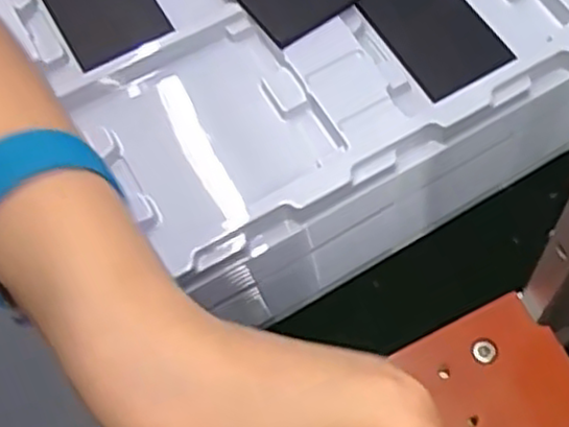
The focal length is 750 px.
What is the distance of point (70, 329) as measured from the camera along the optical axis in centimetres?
20.4

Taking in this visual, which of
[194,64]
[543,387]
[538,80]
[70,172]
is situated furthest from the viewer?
[194,64]

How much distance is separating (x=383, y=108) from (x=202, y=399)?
0.598 ft

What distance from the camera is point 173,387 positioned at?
192 millimetres

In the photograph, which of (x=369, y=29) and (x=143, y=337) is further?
(x=369, y=29)

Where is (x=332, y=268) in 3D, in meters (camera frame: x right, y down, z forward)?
(0.025, 0.028, 0.380)

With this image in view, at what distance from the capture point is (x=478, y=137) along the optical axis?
34.5 cm

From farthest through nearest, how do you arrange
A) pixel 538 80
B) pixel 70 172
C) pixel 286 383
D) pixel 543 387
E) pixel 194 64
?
1. pixel 194 64
2. pixel 538 80
3. pixel 543 387
4. pixel 70 172
5. pixel 286 383

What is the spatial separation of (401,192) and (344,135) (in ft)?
0.142

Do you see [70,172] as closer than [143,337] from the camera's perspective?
No

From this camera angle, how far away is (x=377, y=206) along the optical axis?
350mm

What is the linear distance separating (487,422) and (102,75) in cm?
23.3

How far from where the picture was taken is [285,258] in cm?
34.3

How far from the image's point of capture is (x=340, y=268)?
0.387m

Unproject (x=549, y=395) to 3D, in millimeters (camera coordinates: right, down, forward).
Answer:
(96, 66, 261)

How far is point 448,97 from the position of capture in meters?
0.331

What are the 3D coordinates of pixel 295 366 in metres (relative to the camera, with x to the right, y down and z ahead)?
(0.003, 0.041, 0.204)

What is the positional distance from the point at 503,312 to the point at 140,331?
0.141 meters

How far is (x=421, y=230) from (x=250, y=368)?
8.82 inches

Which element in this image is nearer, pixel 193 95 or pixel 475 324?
pixel 475 324

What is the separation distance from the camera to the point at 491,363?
27.2 cm

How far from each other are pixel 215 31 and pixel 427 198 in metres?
0.131

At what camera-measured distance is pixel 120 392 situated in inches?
7.65
